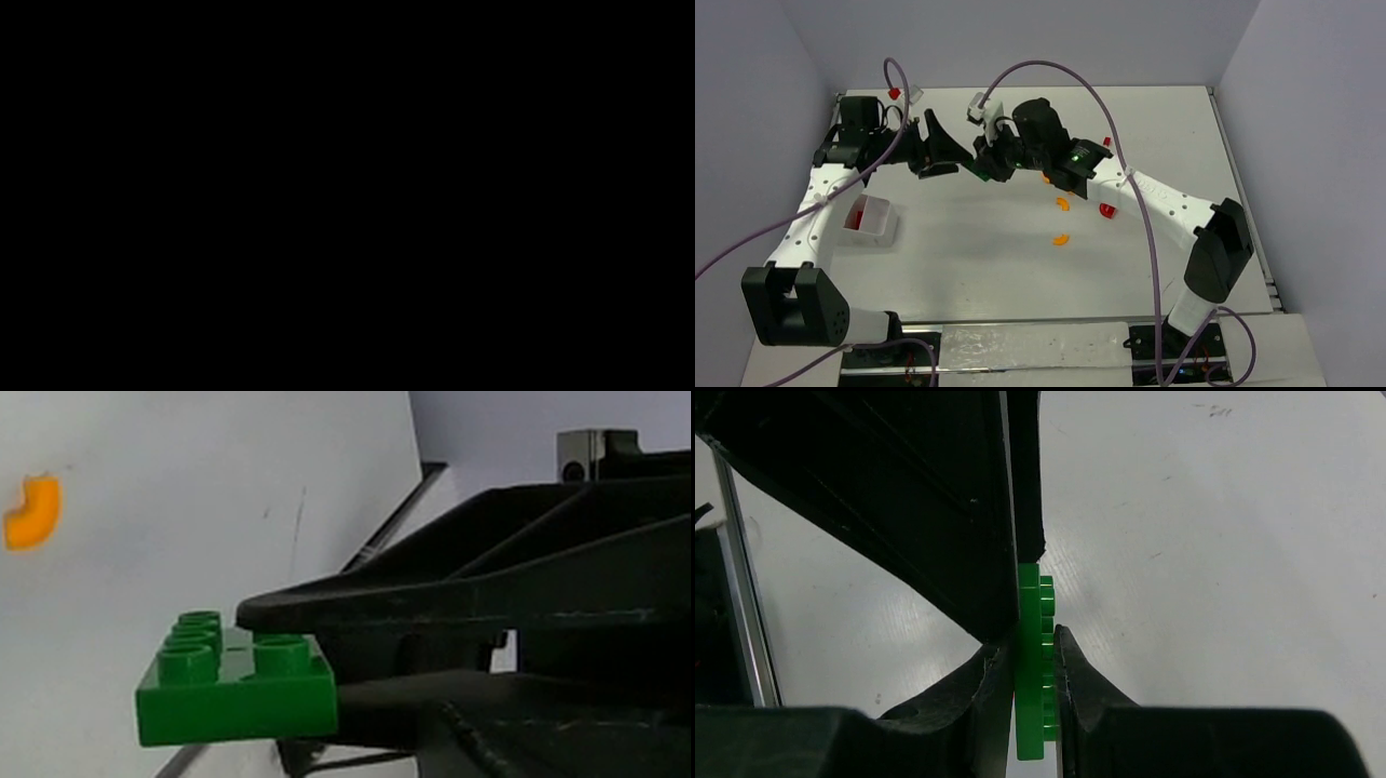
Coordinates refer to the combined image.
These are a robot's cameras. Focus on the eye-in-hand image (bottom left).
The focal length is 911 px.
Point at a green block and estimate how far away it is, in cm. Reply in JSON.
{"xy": [238, 686], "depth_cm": 14.0}
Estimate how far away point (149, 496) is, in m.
0.53
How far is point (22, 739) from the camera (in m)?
0.46
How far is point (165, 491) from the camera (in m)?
0.54
